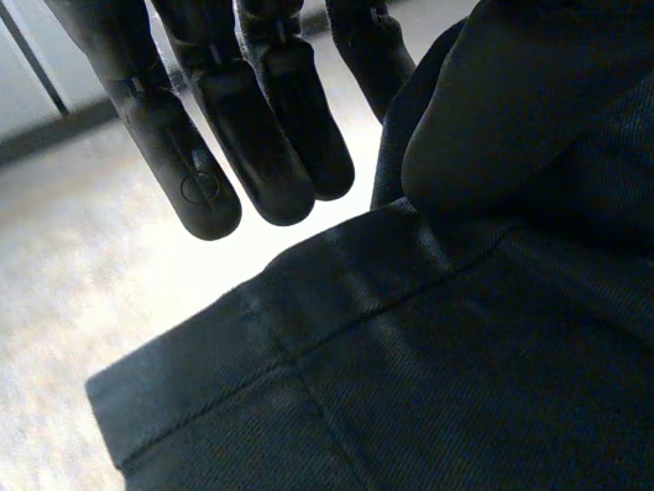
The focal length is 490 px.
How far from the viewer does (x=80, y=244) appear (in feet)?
3.28

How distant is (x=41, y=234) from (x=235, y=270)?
454 millimetres

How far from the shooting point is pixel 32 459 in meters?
0.72

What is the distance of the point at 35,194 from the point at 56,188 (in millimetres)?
48

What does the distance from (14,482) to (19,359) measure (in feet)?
0.69

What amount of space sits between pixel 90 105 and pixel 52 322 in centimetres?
62.8

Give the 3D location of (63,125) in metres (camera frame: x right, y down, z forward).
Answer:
(-0.670, -0.306, 1.237)

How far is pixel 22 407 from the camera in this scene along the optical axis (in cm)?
78.0

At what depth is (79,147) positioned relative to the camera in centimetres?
121.6

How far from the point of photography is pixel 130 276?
0.93 m

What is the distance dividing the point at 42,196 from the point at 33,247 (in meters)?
0.16

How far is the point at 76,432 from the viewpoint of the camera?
74.3 centimetres

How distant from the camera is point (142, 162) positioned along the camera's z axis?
114.6 centimetres

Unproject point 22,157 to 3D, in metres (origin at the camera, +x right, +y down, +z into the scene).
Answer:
(-0.755, -0.219, 1.211)

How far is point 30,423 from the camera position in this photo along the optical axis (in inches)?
29.97

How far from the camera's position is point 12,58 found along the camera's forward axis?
3.568ft

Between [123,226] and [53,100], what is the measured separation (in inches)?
17.56

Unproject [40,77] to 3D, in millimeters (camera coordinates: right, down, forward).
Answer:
(-678, -398, 1145)
